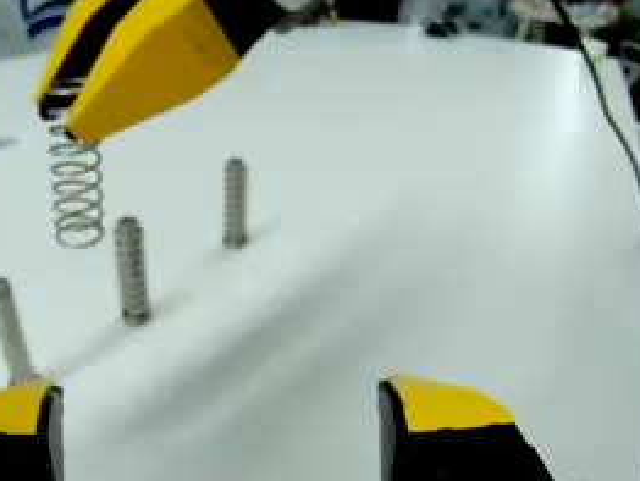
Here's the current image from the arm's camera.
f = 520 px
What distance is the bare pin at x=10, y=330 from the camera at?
The depth is 18.2cm.
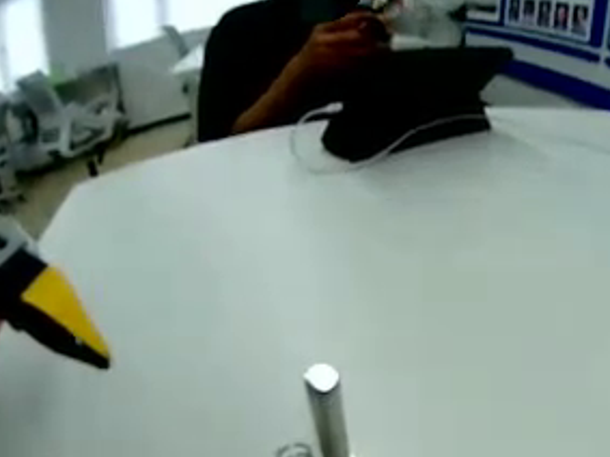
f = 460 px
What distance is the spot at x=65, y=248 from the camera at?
The depth is 42.0cm.
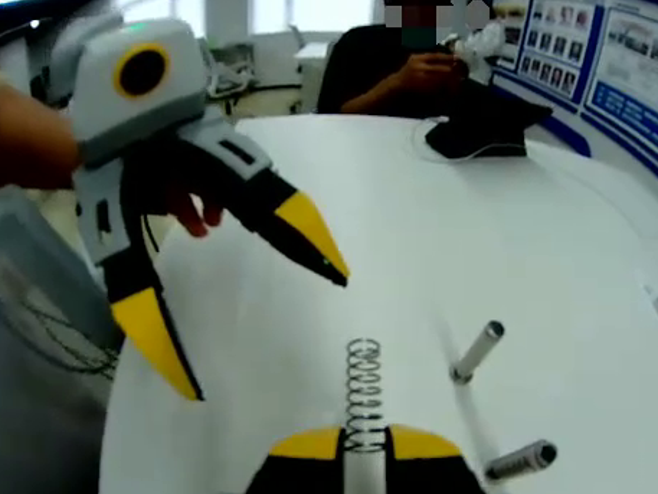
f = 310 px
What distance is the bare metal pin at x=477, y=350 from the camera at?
The depth is 15.0cm.
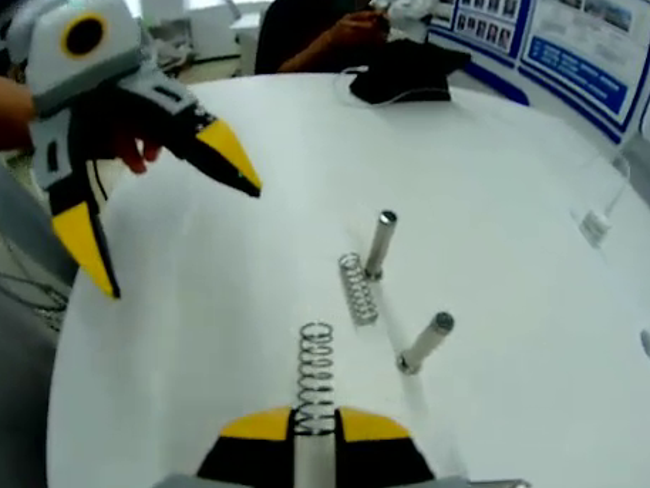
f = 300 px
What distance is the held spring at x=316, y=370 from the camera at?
The depth is 17.0cm.
